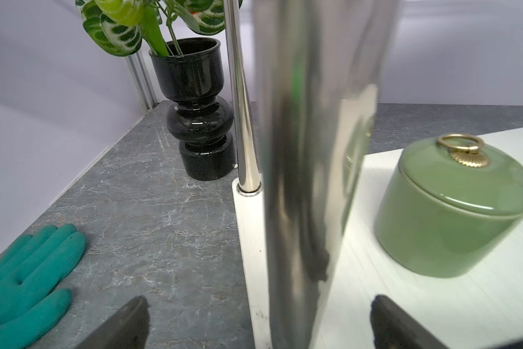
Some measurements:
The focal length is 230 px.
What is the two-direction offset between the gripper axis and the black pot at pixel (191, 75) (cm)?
7.6 left, then 6.9 up
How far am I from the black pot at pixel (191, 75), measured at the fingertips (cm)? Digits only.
26.2
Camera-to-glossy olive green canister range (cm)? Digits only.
13.7
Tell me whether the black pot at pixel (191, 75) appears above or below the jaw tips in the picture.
above
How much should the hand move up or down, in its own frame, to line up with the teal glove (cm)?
12.4 down
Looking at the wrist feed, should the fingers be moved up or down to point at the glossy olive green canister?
up
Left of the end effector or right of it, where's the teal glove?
left
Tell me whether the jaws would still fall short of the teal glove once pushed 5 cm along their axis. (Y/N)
Y
